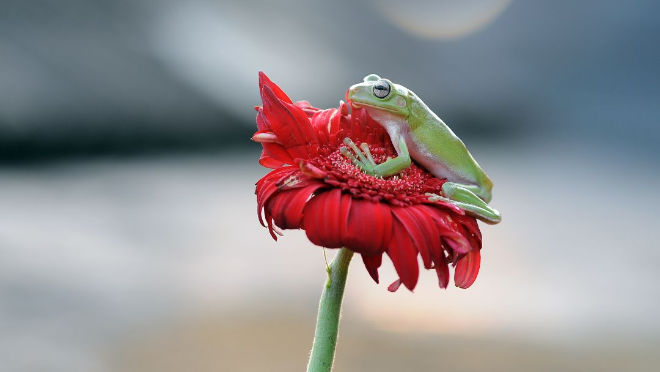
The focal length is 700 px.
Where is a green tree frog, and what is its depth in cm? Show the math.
Pixel: (420, 147)
Edges: (352, 85), (501, 218)
Size in pixels = √((501 − 352)² + (218 − 85)²) = 200 px
True size ≈ 6.6 cm
Depth = focal length × true size / size in pixels = 700 × 6.6 / 200 = 23.1 cm
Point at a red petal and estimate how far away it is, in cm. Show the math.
Pixel: (403, 254)
Edges: (393, 208), (411, 290)
Size in pixels = √((411 − 393)² + (290 − 208)²) = 84 px
True size ≈ 2.3 cm
Depth = focal length × true size / size in pixels = 700 × 2.3 / 84 = 19.2 cm
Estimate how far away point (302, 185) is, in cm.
19.7
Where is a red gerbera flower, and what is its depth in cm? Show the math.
Pixel: (357, 193)
Edges: (258, 125), (476, 276)
Size in pixels = √((476 − 258)² + (276 − 125)²) = 265 px
True size ≈ 7.6 cm
Depth = focal length × true size / size in pixels = 700 × 7.6 / 265 = 20.1 cm
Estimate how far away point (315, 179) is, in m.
0.200
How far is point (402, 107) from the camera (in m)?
0.231
